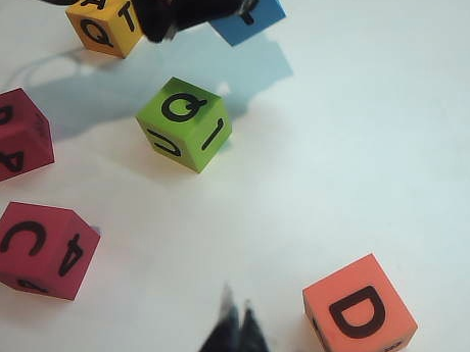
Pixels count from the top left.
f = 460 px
**Which way, left or right, should the lime-green block at (185, 122) be dragged across the image to reach the yellow block at (103, 18)?**
left

**Toward the lime-green block at (185, 122), does the yellow block at (103, 18) need to move up or down in the image?**
down

**Would the gripper fingertips undershoot the lime-green block at (185, 122) given a forward move of 63 centimetres? Answer yes or no.**
No

